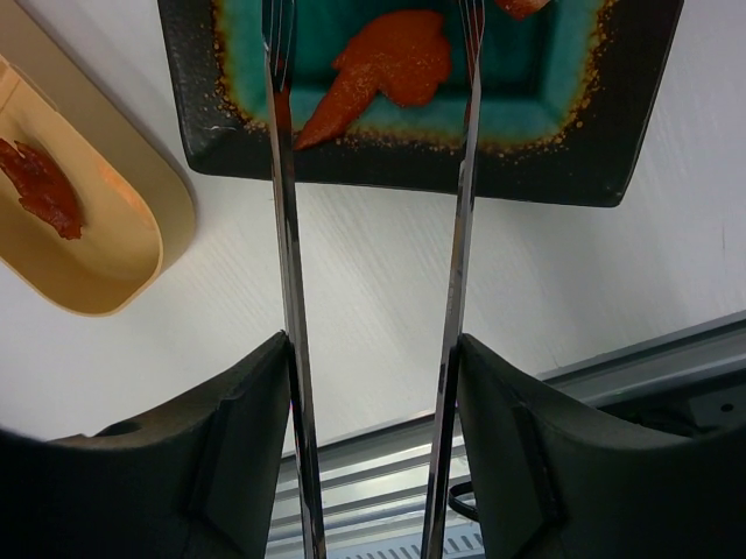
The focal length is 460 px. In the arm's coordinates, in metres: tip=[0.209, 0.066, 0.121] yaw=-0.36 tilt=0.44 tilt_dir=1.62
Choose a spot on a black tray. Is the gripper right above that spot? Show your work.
Black tray: at (581, 165)
Spot straight below the gripper: (412, 227)
Gap right in the image ≈ 0.076 m
Gap up in the image ≈ 0.040 m
Image right, in the arm's axes = (cos(yaw), sin(yaw)) = (cos(-0.36), sin(-0.36)) = (0.936, -0.352)
Image up, in the arm's axes = (-sin(yaw), cos(yaw)) = (0.352, 0.936)
Move = gap right × image right + gap up × image up = 0.076 × (0.936, -0.352) + 0.040 × (0.352, 0.936) = (0.085, 0.011) m
Goal = tip + move = (0.209, 0.066) + (0.085, 0.011) = (0.294, 0.077) m
Length of the move = √(0.085² + 0.011²) = 0.086 m
Lined up (within 0.02 m)? 0.086 ≥ 0.02, so no
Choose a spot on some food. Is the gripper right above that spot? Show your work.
Food: at (42, 185)
Spot straight below the gripper: (412, 227)
Gap right in the image ≈ -0.205 m
Gap up in the image ≈ 0.022 m
Image right, in the arm's axes = (cos(yaw), sin(yaw)) = (cos(-0.36), sin(-0.36)) = (0.936, -0.352)
Image up, in the arm's axes = (-sin(yaw), cos(yaw)) = (0.352, 0.936)
Move = gap right × image right + gap up × image up = -0.205 × (0.936, -0.352) + 0.022 × (0.352, 0.936) = (-0.184, 0.093) m
Goal = tip + move = (0.209, 0.066) + (-0.184, 0.093) = (0.025, 0.159) m
Length of the move = √((-0.184)² + 0.093²) = 0.206 m
Lined up (within 0.02 m)? 0.206 ≥ 0.02, so no
